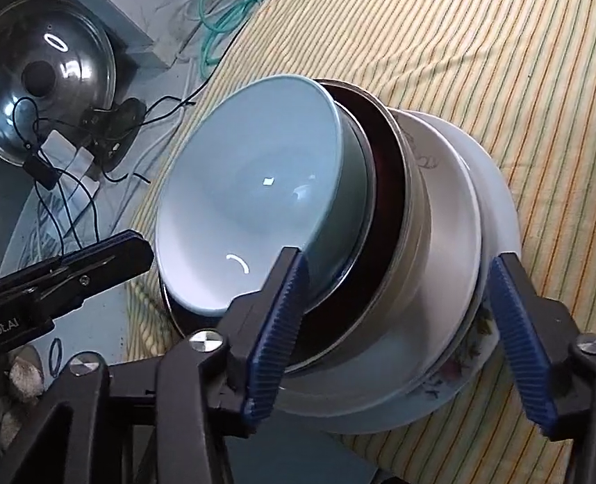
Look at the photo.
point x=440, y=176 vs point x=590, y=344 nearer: point x=590, y=344
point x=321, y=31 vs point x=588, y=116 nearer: point x=588, y=116
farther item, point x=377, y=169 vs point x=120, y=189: point x=120, y=189
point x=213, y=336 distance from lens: 89 millimetres
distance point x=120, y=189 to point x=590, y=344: 613 millimetres
